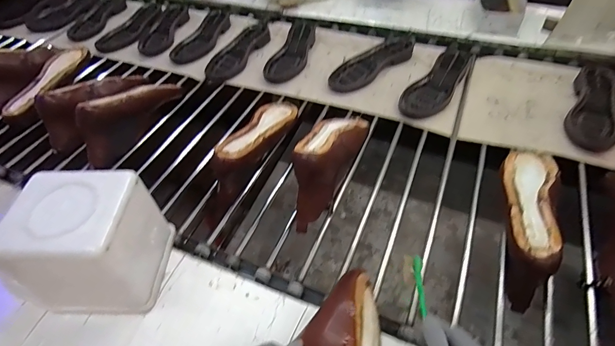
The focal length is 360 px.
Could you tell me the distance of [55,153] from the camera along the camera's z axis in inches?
30.88

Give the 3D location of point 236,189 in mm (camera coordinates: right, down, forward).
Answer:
(-142, 33, 711)

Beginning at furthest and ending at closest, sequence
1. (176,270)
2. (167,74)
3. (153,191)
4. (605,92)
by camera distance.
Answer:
(167,74)
(605,92)
(153,191)
(176,270)

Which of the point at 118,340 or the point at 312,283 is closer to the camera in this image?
the point at 118,340

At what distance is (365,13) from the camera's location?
111.2 centimetres

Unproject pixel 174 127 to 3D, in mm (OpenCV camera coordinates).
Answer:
(-319, -108, 836)

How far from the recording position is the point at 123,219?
43.7cm

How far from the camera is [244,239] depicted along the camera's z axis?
2.042 feet

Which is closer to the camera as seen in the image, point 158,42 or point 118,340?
point 118,340

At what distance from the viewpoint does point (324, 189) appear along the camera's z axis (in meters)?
0.64

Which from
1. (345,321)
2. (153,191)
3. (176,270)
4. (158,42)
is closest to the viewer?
(345,321)

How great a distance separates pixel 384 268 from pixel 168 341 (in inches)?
13.38

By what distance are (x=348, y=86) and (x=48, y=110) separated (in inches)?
27.25

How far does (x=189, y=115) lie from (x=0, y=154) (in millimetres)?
451

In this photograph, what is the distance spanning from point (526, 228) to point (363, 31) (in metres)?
0.78

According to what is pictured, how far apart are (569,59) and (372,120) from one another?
1.820 ft

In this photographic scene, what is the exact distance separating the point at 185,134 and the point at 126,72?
0.39 m

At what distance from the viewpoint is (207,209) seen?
2.270 ft

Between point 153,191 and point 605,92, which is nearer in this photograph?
point 153,191

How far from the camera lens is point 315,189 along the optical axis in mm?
608

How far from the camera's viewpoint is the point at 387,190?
0.89m

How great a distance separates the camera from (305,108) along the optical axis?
0.86 metres

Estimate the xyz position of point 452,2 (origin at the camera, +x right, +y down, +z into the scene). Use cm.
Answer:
(44.4, -52.4, 110.0)
